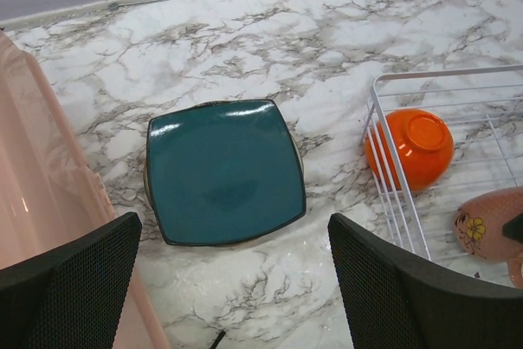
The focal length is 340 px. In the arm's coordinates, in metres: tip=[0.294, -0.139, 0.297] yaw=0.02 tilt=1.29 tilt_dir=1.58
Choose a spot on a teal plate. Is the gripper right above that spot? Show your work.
Teal plate: at (223, 177)
Where the gripper would land: (232, 288)
Error right in the image ≈ -0.013 m
Error up in the image ≈ 0.126 m
Image right, in the arm's axes = (cos(yaw), sin(yaw)) = (cos(0.02), sin(0.02)) = (1.000, 0.020)
Image up, in the arm's axes = (-sin(yaw), cos(yaw)) = (-0.020, 1.000)
Move = error right * image right + error up * image up = -0.013 * (1.000, 0.020) + 0.126 * (-0.020, 1.000) = (-0.016, 0.126) m
Goal = tip + move = (0.294, -0.139) + (-0.016, 0.126) = (0.278, -0.013) m
Length of the move = sqrt((-0.016)^2 + 0.126^2) = 0.127 m
Lined up (within 0.02 m)? 0.127 >= 0.02, so no
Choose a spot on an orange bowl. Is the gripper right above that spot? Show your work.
Orange bowl: at (423, 143)
Where the gripper would land: (232, 288)
Error right in the image ≈ 0.221 m
Error up in the image ≈ 0.155 m
Image right, in the arm's axes = (cos(yaw), sin(yaw)) = (cos(0.02), sin(0.02)) = (1.000, 0.020)
Image up, in the arm's axes = (-sin(yaw), cos(yaw)) = (-0.020, 1.000)
Move = error right * image right + error up * image up = 0.221 * (1.000, 0.020) + 0.155 * (-0.020, 1.000) = (0.218, 0.159) m
Goal = tip + move = (0.294, -0.139) + (0.218, 0.159) = (0.512, 0.020) m
Length of the move = sqrt(0.218^2 + 0.159^2) = 0.270 m
Lined up (within 0.02 m)? 0.270 >= 0.02, so no
